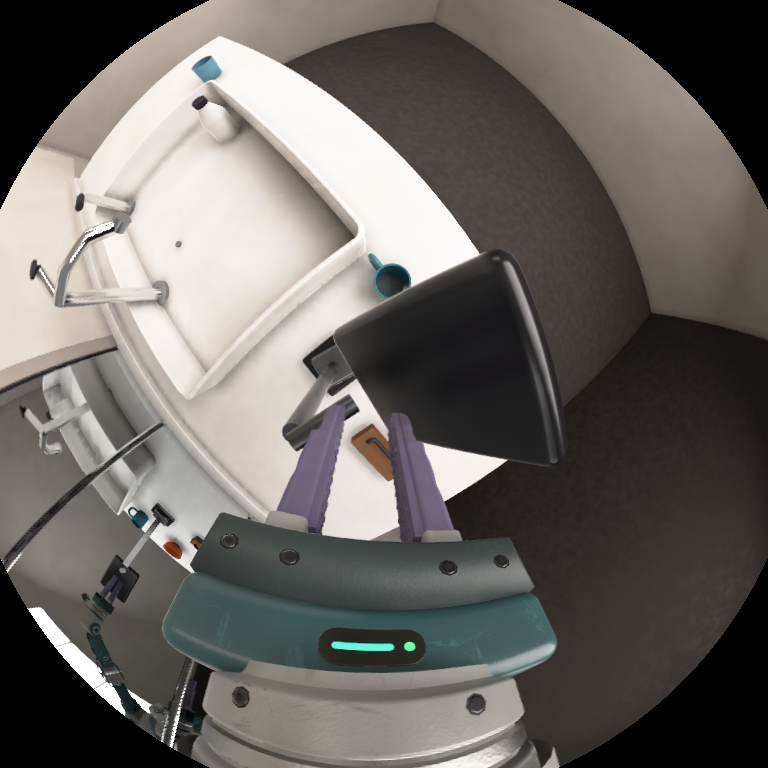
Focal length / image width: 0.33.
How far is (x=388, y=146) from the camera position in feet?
1.22

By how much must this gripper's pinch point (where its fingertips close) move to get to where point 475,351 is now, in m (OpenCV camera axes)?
(0.054, -0.039, -0.053)

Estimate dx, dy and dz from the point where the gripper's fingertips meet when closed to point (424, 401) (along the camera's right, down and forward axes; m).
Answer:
(0.038, -0.013, 0.002)

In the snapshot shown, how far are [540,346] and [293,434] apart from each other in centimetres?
18.0

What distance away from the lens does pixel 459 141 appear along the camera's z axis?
101.2 cm

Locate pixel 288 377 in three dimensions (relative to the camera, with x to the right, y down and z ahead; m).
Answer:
(-0.202, -0.014, 0.511)

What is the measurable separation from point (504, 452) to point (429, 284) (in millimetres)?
104

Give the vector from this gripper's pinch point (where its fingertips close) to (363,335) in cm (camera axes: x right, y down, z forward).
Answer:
(-0.3, -5.8, 0.9)

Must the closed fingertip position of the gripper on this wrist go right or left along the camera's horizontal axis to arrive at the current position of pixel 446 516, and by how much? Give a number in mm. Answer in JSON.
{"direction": "right", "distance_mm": 33}

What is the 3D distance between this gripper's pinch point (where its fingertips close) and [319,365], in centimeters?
33.4

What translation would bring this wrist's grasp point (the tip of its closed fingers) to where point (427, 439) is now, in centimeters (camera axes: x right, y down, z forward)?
(4.5, 1.9, 2.9)

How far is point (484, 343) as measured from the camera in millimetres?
106

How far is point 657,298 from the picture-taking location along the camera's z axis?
121.3 cm

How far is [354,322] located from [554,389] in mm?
137

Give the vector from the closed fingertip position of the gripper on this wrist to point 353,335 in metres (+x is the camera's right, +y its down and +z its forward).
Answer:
(-0.011, -0.060, 0.019)

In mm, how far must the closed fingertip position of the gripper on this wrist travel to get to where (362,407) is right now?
375

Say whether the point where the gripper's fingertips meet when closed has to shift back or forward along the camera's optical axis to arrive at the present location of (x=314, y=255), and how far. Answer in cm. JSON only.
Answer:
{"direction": "forward", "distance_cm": 27.6}

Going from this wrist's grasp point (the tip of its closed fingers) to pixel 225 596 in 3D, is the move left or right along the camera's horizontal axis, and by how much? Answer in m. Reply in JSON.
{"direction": "left", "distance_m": 0.019}

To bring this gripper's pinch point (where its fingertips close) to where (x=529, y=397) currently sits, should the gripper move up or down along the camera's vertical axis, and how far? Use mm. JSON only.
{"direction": "up", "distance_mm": 18}

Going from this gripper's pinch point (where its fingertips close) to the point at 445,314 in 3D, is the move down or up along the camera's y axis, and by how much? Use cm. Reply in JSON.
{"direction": "up", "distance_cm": 5.7}
